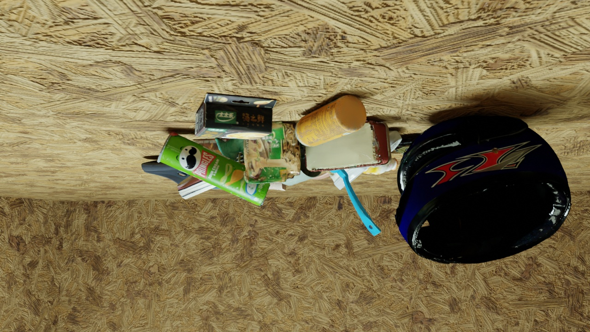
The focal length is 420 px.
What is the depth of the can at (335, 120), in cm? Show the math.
Edge pixels: (297, 139), (364, 106)
True size parallel to the image plane ≈ 12.5 cm
Apparent size = √((364 - 297)² + (139 - 106)²) = 75 px
Depth = focal length × true size / apparent size = 420 × 12.5 / 75 = 70.0 cm
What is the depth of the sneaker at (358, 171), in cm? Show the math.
Edge pixels: (334, 184), (401, 139)
True size parallel to the image plane ≈ 18.7 cm
Apparent size = √((401 - 334)² + (184 - 139)²) = 81 px
Depth = focal length × true size / apparent size = 420 × 18.7 / 81 = 97.0 cm
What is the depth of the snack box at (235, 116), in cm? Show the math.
Edge pixels: (195, 114), (272, 120)
True size parallel to the image plane ≈ 12.8 cm
Apparent size = √((272 - 195)² + (120 - 114)²) = 77 px
Depth = focal length × true size / apparent size = 420 × 12.8 / 77 = 69.8 cm
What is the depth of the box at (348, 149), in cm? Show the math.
Edge pixels: (305, 150), (389, 141)
True size parallel to the image plane ≈ 16.8 cm
Apparent size = √((389 - 305)² + (150 - 141)²) = 84 px
Depth = focal length × true size / apparent size = 420 × 16.8 / 84 = 84.0 cm
